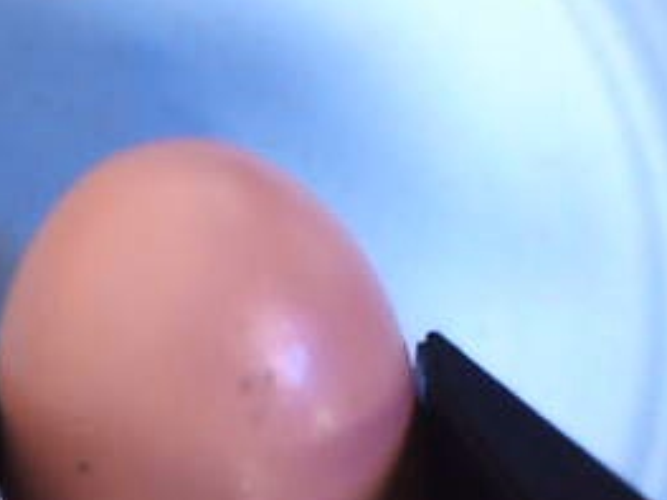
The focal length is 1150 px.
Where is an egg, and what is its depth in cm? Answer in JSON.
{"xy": [204, 381], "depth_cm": 10.5}
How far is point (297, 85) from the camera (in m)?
0.176
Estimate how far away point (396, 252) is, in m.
0.175
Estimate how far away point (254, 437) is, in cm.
10.5
